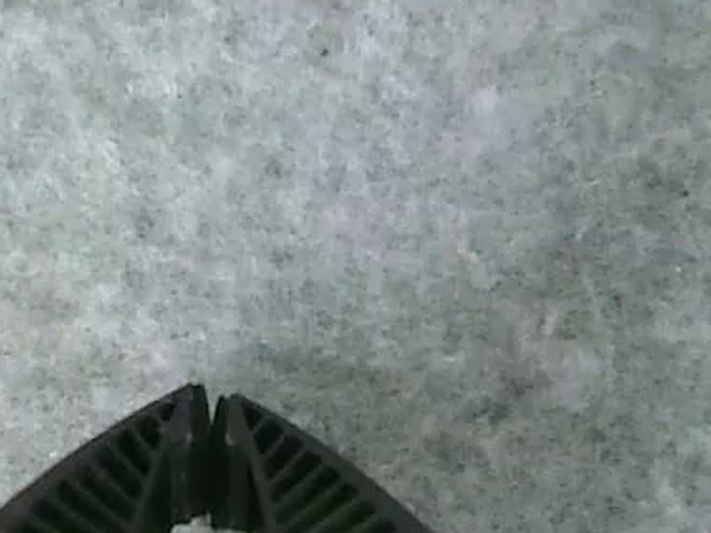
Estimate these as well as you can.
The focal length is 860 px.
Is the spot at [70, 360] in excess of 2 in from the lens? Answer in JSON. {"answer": true}
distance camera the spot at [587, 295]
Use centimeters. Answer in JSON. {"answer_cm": 15.0}
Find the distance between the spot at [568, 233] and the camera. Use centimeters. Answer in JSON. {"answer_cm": 15.0}
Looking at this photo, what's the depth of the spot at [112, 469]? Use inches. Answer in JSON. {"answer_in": 4.1}
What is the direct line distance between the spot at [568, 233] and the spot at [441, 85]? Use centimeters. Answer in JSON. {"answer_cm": 3.3}
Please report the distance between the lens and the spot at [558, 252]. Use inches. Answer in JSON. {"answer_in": 5.9}
